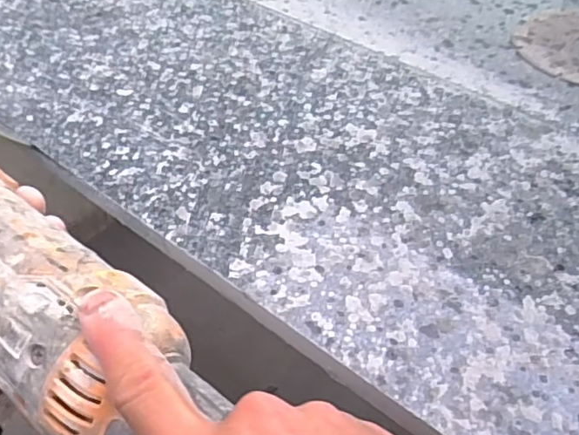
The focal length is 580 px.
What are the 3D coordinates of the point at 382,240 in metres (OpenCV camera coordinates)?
(0.047, 0.011, 0.287)

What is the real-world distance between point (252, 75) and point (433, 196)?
157 mm

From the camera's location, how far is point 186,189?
31.7 centimetres

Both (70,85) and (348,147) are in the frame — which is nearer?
(348,147)

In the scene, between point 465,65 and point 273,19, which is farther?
point 273,19

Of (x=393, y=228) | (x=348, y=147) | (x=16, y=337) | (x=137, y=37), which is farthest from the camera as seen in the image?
(x=137, y=37)

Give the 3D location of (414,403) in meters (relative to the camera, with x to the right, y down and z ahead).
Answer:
(0.050, 0.074, 0.227)

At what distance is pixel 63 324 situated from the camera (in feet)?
0.714

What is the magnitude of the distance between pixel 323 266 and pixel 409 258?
0.139 feet

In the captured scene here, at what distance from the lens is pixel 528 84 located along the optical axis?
1.239ft

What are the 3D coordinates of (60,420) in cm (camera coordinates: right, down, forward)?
(-8.3, 7.4, 21.3)

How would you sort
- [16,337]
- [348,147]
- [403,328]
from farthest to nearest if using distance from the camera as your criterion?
[348,147] > [403,328] > [16,337]

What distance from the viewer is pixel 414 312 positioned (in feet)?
0.843

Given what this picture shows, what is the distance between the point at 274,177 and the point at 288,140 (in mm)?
33

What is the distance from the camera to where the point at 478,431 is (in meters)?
0.217

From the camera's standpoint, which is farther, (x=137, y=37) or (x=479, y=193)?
(x=137, y=37)

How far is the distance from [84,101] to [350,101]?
0.169 meters

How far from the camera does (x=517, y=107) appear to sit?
0.361m

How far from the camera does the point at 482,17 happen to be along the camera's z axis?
43.8cm

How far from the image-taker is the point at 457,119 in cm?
35.3

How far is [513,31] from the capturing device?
1.387 feet

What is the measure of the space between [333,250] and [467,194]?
3.27 inches

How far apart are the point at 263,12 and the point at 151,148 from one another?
170mm
